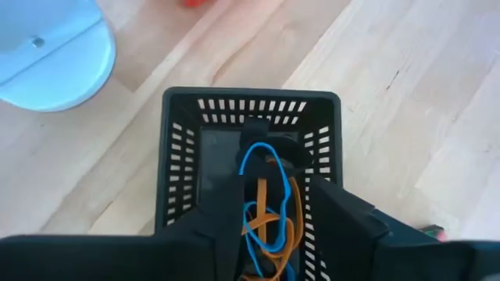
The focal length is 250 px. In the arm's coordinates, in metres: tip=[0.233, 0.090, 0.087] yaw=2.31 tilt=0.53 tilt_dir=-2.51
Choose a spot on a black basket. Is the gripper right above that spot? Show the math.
Black basket: pixel (205, 112)
Where the gripper would land: (260, 187)
Gap right in the image ≈ -0.040 m
Gap up in the image ≈ 0.053 m
Image right, in the arm's axes = (cos(yaw), sin(yaw)) = (cos(2.31), sin(2.31)) = (-0.674, 0.739)
Image up, in the arm's axes = (-sin(yaw), cos(yaw)) = (-0.739, -0.674)
Move = gap right × image right + gap up × image up = -0.040 × (-0.674, 0.739) + 0.053 × (-0.739, -0.674) = (-0.012, -0.065) m
Goal = tip + move = (0.233, 0.090) + (-0.012, -0.065) = (0.221, 0.025) m
Distance to move = √((-0.012)² + (-0.065)²) = 0.066 m
Lined up (within 0.02 m)? 0.066 ≥ 0.02, so no
